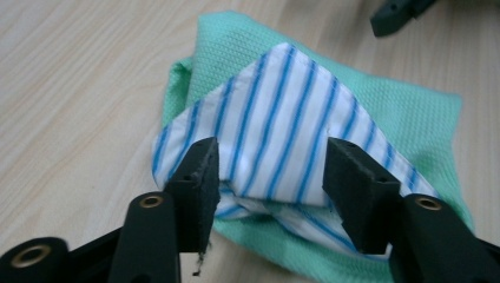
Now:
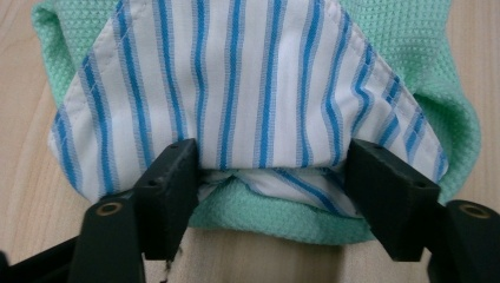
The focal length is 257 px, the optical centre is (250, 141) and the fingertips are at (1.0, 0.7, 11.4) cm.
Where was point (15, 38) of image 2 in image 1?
[146, 83]
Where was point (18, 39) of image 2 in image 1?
[147, 84]
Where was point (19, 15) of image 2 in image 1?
[153, 69]
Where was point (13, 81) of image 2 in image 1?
[136, 111]
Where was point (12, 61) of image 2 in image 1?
[139, 97]
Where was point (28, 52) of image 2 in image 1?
[152, 94]
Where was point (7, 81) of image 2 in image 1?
[132, 110]
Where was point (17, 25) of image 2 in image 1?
[149, 75]
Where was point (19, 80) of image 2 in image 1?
[141, 111]
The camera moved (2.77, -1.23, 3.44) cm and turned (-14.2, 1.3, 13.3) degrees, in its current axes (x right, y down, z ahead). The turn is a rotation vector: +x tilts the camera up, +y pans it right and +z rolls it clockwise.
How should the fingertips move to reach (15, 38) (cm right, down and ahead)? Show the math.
Same point in image 1: (146, 83)
Lens distortion: small
Corrected for the turn = (146, 83) rotated by (14.2, -1.3, -13.3) degrees = (111, 40)
Disparity in x = 111 - 15 = 96 px
Pixels from centre = 111 - 250 = -139 px
Depth = (focal length * move right - pixels from centre * move ahead) / disparity = (257 * 2.77 - (-139) * 3.44) / 96 = (711.89 - (-478.16)) / 96 = 1190.05 / 96 = 12.4 cm
Right of the camera = (x - centre x) * depth / focal length = (15 - 250) * 12.4 / 257 = -11.3 cm
Down from the camera = (y - centre y) * depth / focal length = (38 - 141) * 12.4 / 257 = -5.0 cm
Offset = (right, down, depth) - fingertips = (-11.3, -5.0, 12.4) - (1.0, 0.7, 11.4) = (-12.3, -5.7, 1.0) cm
Between the fingers? no
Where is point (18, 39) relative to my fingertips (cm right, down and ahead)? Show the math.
Same point in image 1: (147, 84)
Lens distortion: small
Corrected for the turn = (147, 84) rotated by (14.2, -1.3, -13.3) degrees = (113, 41)
Disparity in x = 113 - 18 = 95 px
Pixels from centre = 113 - 250 = -137 px
Depth = (focal length * move right - pixels from centre * move ahead) / disparity = (257 * 2.77 - (-137) * 3.44) / 95 = (711.89 - (-471.28)) / 95 = 1183.17 / 95 = 12.5 cm
Right of the camera = (x - centre x) * depth / focal length = (18 - 250) * 12.5 / 257 = -11.3 cm
Down from the camera = (y - centre y) * depth / focal length = (39 - 141) * 12.5 / 257 = -5.0 cm
Offset = (right, down, depth) - fingertips = (-11.3, -5.0, 12.5) - (1.0, 0.7, 11.4) = (-12.3, -5.7, 1.1) cm
Between the fingers? no
